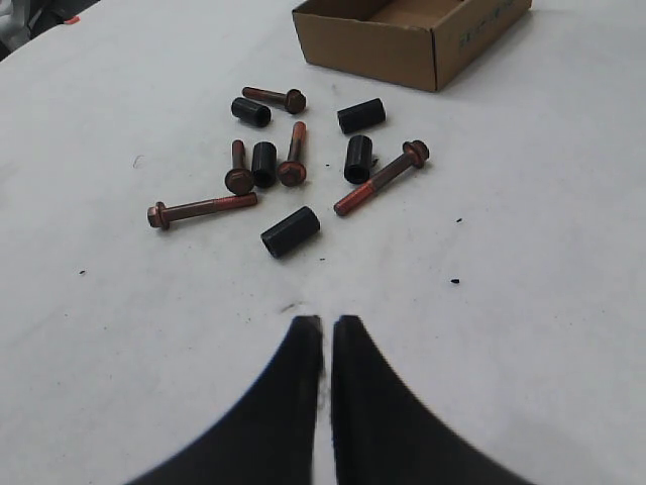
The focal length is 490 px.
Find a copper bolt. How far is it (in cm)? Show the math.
Pixel: (159, 214)
Endpoints: (147, 217), (242, 207)
Size in the image = √((242 − 147)² + (217 − 207)²) = 96 px
Physical size ≈ 6.4 cm
Distance = focal length × physical size / size in the image = 490 × 6.4 / 96 = 32.7 cm
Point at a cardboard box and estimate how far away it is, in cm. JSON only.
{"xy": [407, 42], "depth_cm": 38.2}
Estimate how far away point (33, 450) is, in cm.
25.1
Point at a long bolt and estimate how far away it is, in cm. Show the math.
Pixel: (416, 152)
Endpoints: (344, 215), (425, 144)
Size in the image = √((425 − 344)² + (215 − 144)²) = 108 px
Physical size ≈ 7.3 cm
Distance = focal length × physical size / size in the image = 490 × 7.3 / 108 = 33.1 cm
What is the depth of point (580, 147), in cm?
32.1
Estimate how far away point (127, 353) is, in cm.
28.2
